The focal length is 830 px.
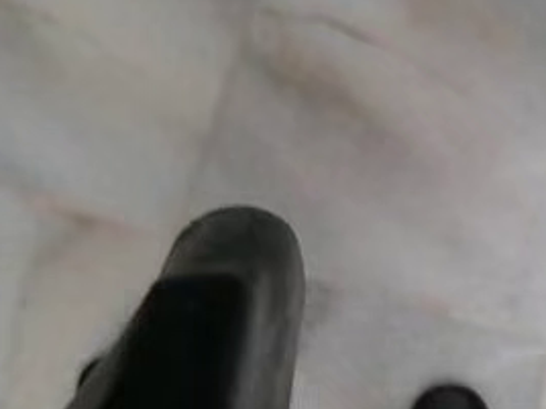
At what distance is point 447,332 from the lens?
0.65 metres

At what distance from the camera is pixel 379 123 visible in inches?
26.67

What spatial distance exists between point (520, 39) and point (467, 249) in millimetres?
176

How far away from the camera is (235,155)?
27.78 inches

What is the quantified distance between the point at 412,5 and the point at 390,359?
292 millimetres

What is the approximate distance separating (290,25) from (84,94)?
0.19 metres

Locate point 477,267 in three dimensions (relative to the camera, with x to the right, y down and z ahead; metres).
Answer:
(0.163, 0.051, 0.644)

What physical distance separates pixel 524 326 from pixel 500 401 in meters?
0.06

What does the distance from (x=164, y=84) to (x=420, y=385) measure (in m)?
0.33

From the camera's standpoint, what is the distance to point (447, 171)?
0.66 m

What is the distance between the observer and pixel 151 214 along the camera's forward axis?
71.8 centimetres

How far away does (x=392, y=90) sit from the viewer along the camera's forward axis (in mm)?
678

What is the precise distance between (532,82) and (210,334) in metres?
0.63

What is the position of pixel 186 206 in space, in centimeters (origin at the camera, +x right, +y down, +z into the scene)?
(-7.2, 0.3, 71.1)

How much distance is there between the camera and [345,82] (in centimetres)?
68.9

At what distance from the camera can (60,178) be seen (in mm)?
743

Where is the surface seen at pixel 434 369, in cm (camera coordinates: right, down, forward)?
(12.9, 13.2, 64.4)

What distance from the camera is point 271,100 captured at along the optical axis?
703 millimetres
